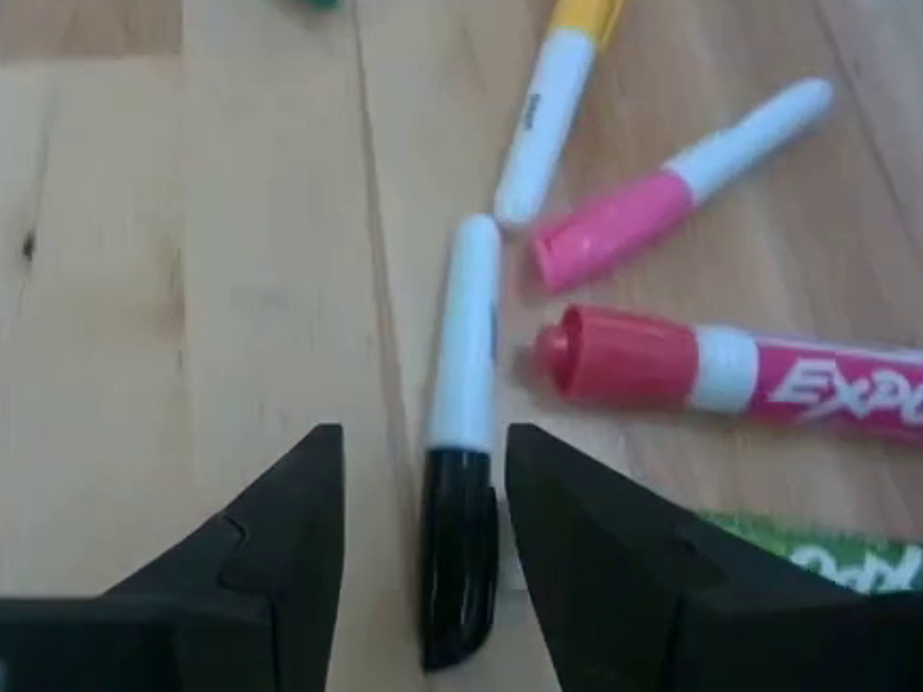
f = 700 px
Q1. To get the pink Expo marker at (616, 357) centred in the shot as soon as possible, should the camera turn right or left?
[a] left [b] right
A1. b

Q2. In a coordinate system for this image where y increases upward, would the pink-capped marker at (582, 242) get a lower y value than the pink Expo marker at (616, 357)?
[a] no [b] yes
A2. a

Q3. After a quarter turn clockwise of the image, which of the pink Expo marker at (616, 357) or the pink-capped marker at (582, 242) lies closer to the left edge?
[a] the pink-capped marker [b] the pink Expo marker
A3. b

